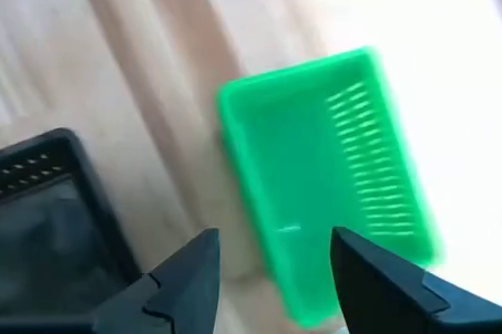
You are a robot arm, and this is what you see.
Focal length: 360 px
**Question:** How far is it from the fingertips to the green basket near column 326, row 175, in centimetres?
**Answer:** ~19.6 centimetres

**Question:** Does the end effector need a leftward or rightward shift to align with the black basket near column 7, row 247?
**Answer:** left

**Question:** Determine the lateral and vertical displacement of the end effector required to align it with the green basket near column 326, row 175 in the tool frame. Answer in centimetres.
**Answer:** right: 5.6 centimetres, then down: 4.3 centimetres

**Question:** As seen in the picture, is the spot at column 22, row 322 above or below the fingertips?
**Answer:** below

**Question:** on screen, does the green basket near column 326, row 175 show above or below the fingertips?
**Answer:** above

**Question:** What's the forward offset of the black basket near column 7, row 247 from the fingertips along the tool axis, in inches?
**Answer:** ~4.1 inches

